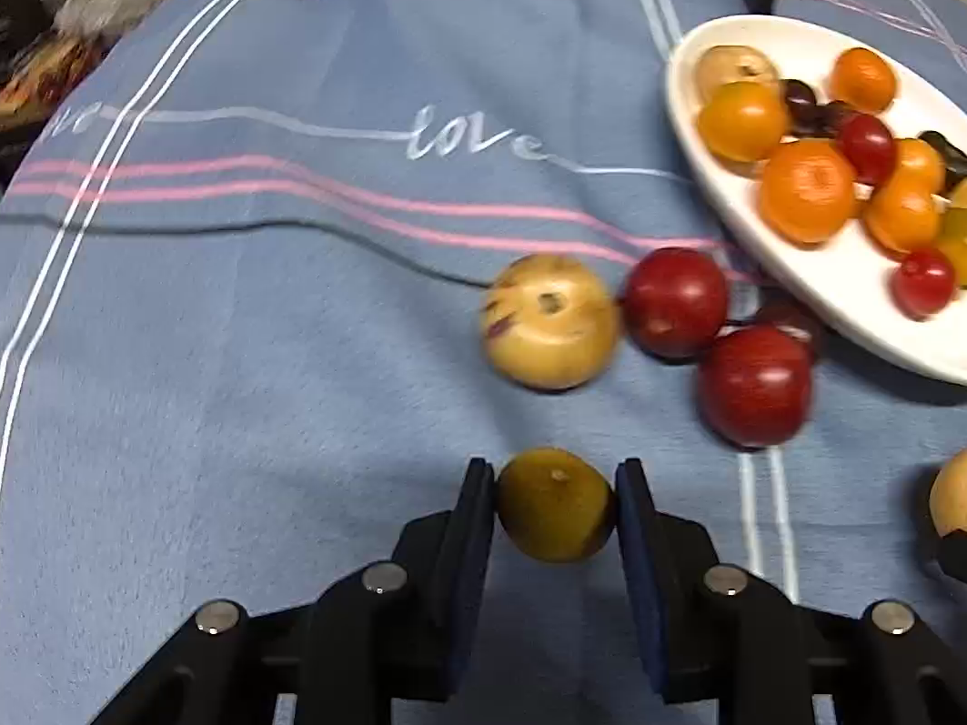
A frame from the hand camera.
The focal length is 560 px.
- farther item, the small yellow fruit near <554, 502> vs the tan fruit near <549, 317>: the tan fruit
- the tan fruit near <549, 317> breadth: 1.7 in
- est. distance the small yellow fruit near <554, 502> to the tan fruit near <549, 317>: 2.9 in
